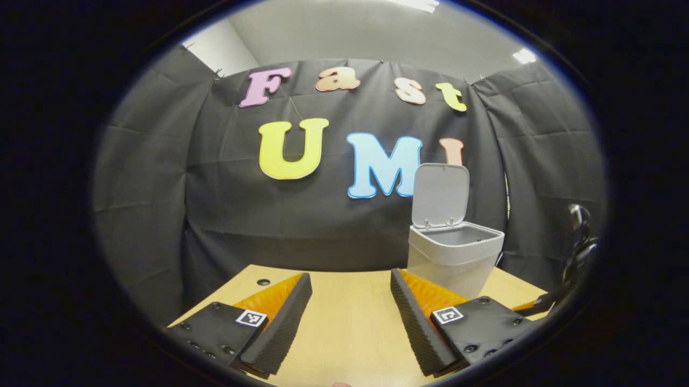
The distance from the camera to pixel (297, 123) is 755 mm.
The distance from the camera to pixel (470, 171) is 832 mm.
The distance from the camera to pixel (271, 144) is 738 mm.
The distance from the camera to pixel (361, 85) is 781 mm.
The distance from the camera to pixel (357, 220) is 770 mm.
